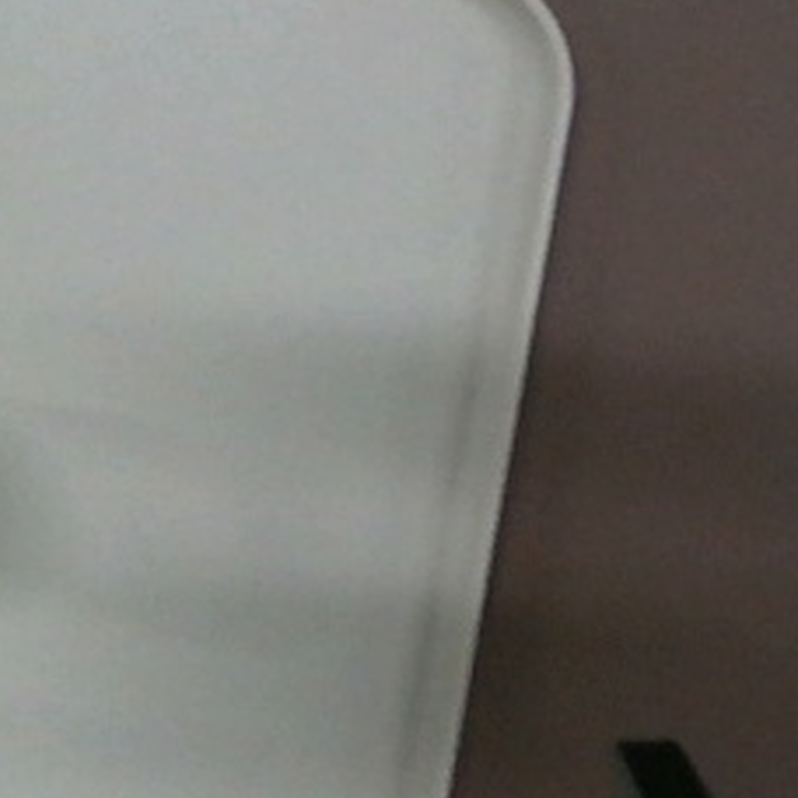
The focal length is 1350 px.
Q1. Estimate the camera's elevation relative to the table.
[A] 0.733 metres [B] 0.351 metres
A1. B

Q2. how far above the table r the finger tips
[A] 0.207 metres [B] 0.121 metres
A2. A

